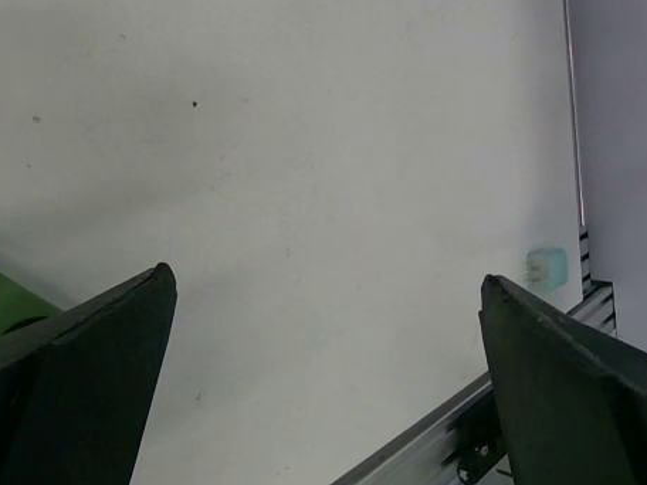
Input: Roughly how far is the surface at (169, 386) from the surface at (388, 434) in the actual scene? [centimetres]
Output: 20.9 centimetres
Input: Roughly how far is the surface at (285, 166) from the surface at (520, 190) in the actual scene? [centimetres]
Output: 32.0 centimetres
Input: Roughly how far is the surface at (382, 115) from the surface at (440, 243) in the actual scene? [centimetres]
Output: 13.1 centimetres
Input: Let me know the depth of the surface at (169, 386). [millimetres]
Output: 327 millimetres
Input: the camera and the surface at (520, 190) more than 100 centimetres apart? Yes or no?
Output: no
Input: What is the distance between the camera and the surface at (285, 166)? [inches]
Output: 14.8 inches
